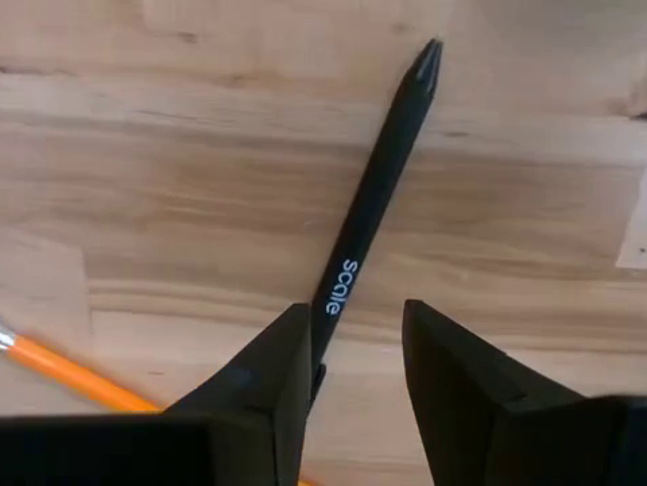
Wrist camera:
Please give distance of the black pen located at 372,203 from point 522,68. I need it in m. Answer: 0.057 m
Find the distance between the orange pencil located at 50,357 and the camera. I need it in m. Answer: 0.140 m
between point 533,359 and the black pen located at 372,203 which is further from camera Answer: point 533,359
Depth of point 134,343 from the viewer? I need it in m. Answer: 0.145 m
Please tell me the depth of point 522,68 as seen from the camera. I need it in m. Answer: 0.126 m
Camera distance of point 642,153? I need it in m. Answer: 0.133 m
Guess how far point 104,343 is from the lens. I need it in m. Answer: 0.144 m
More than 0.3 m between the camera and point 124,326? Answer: no
